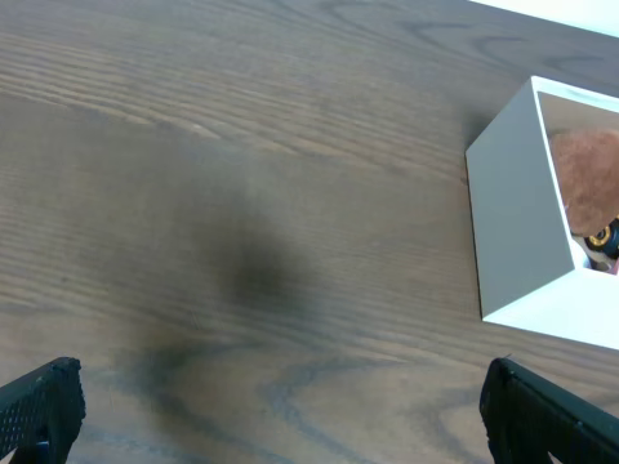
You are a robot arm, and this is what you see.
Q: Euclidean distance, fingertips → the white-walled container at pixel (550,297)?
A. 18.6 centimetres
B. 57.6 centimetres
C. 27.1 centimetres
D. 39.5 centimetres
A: C
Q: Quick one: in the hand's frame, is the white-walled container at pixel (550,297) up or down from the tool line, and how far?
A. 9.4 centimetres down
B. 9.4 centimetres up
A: A
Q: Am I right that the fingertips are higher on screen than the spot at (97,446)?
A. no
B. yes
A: B
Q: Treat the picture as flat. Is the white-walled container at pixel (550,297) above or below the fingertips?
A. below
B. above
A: B
